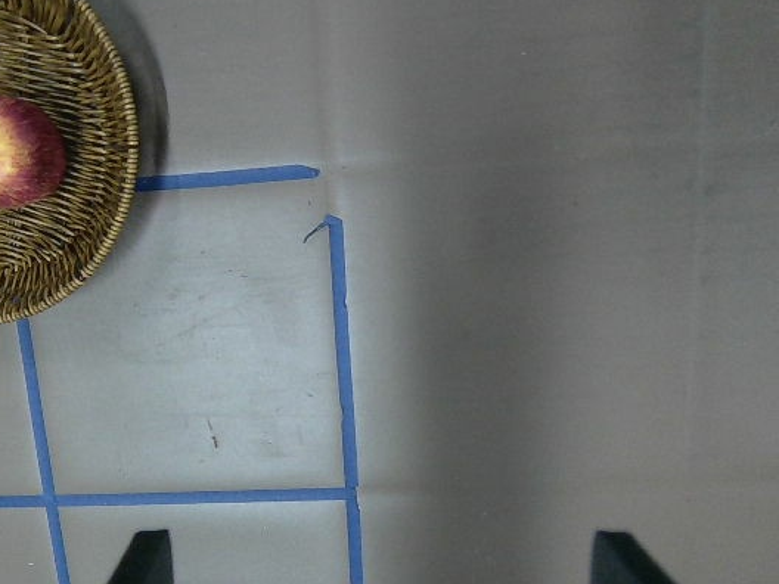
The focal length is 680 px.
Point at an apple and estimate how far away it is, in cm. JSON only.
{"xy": [3, 148], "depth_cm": 41.0}
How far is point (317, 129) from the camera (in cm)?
45.9
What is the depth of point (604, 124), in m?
0.440
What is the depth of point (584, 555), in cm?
50.3
